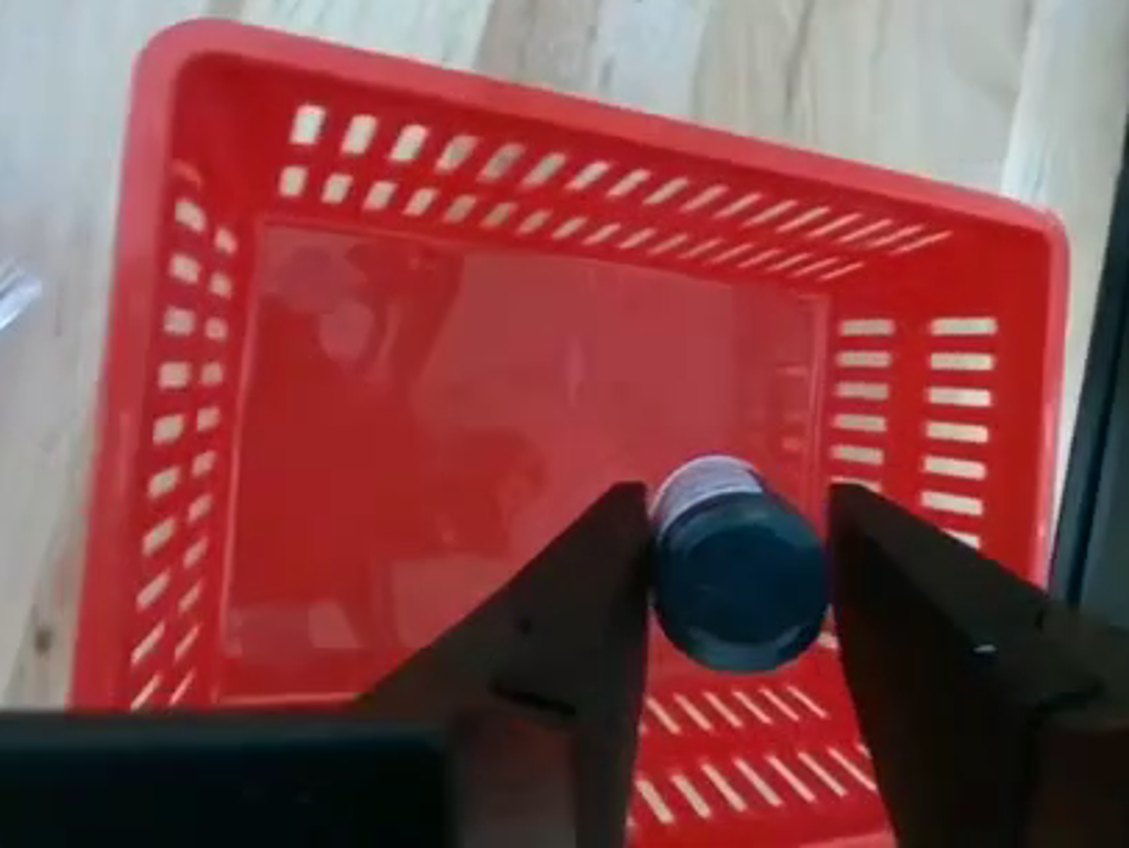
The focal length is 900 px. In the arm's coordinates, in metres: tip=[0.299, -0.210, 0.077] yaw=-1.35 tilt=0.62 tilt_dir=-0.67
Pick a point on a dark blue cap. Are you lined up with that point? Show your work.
Dark blue cap: pixel (732, 574)
Going straight down, the gripper lands at: (733, 513)
Offset right in the picture ≈ -0.009 m
Offset up in the picture ≈ -0.004 m
Picture right, in the arm's axes = (cos(yaw), sin(yaw)) = (cos(-1.35), sin(-1.35)) = (0.219, -0.976)
Picture up, in the arm's axes = (-sin(yaw), cos(yaw)) = (0.976, 0.219)
Move = offset right × picture right + offset up × picture up = -0.009 × (0.219, -0.976) + (-0.004) × (0.976, 0.219) = (-0.006, 0.008) m
New position = tip + move = (0.299, -0.210) + (-0.006, 0.008) = (0.293, -0.202) m
Length of the move = √((-0.006)² + 0.008²) = 0.010 m
Lined up (within 0.02 m)? 0.010 < 0.02, so yes
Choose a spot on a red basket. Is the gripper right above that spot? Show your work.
Red basket: pixel (585, 112)
Going straight down, the gripper lands at: (733, 513)
Offset right in the picture ≈ -0.011 m
Offset up in the picture ≈ 0.054 m
Picture right, in the arm's axes = (cos(yaw), sin(yaw)) = (cos(-1.35), sin(-1.35)) = (0.219, -0.976)
Picture up, in the arm's axes = (-sin(yaw), cos(yaw)) = (0.976, 0.219)
Move = offset right × picture right + offset up × picture up = -0.011 × (0.219, -0.976) + 0.054 × (0.976, 0.219) = (0.050, 0.023) m
New position = tip + move = (0.299, -0.210) + (0.050, 0.023) = (0.349, -0.187) m
Length of the move = √(0.050² + 0.023²) = 0.055 m
Lined up (within 0.02 m)? 0.055 ≥ 0.02, so no
